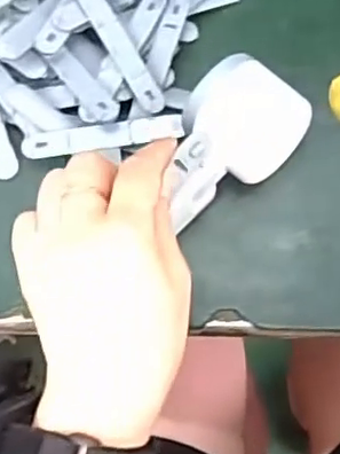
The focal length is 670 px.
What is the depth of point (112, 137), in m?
0.40
